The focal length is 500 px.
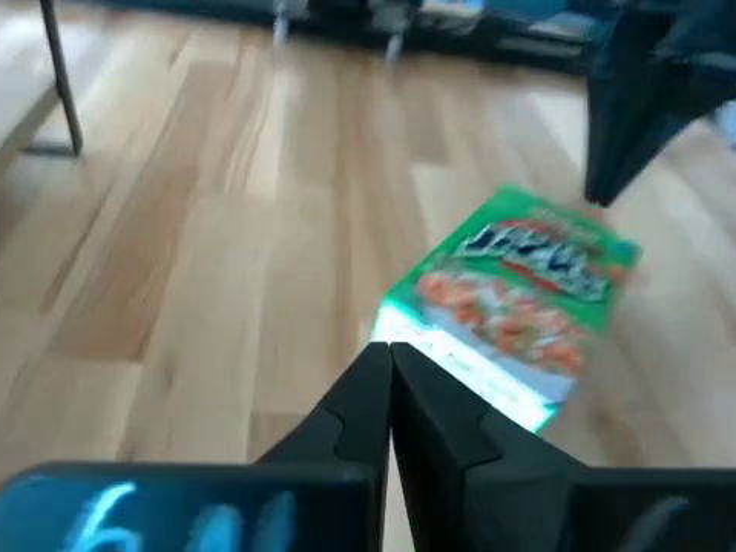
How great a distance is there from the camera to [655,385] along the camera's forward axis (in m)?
0.240

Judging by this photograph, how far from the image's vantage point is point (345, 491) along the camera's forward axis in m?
0.035

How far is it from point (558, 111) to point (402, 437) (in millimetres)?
433

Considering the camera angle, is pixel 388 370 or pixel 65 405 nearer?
pixel 388 370

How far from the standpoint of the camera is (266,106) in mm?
361

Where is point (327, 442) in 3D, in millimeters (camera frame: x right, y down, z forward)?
(-5, 21, 62)

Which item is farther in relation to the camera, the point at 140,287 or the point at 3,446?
the point at 140,287

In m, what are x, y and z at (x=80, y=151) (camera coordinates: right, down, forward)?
(-0.169, -0.073, 0.284)

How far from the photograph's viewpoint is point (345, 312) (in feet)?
0.775

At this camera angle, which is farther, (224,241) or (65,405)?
(224,241)

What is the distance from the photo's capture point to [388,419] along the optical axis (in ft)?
0.234

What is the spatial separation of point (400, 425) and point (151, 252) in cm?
19.1

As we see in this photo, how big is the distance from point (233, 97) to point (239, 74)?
4.0 centimetres

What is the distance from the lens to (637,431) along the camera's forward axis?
0.718 feet

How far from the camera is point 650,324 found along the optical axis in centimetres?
27.0

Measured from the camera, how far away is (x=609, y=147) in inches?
10.34

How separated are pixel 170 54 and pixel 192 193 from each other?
7.38 inches

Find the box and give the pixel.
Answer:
(515, 299)
